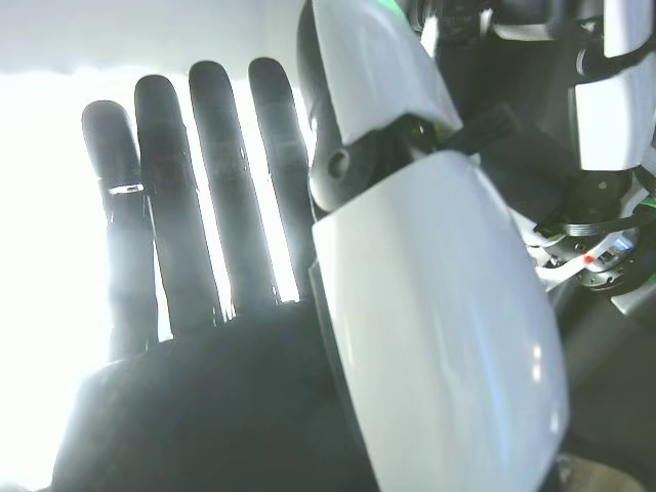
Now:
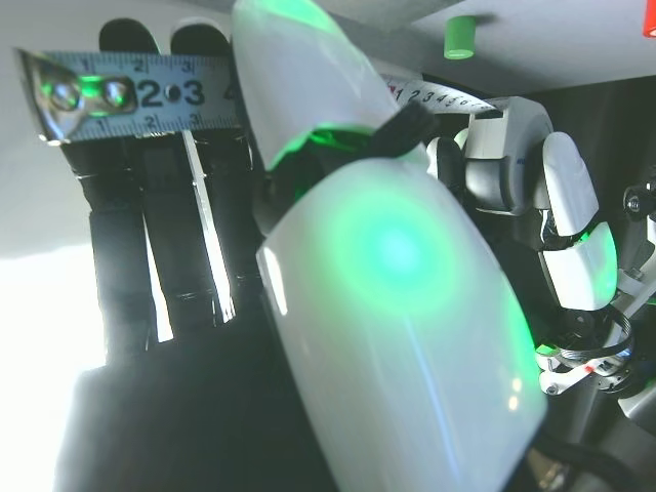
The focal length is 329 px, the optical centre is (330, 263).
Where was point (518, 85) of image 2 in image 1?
out of view
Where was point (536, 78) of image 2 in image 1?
out of view
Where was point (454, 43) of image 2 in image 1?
out of view
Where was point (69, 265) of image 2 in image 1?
[7, 117]
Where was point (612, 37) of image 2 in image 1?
out of view
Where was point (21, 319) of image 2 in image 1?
out of view
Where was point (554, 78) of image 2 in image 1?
out of view
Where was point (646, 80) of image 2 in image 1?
out of view
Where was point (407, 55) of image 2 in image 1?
out of view
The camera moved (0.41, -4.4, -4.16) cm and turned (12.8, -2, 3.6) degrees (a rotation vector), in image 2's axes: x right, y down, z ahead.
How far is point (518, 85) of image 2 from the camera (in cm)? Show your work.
Same point in image 1: out of view, so can't triangulate
Depth by eye ≈ 58.2 cm
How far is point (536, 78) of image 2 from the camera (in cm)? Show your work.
Same point in image 1: out of view, so can't triangulate
Depth by eye ≈ 53.7 cm
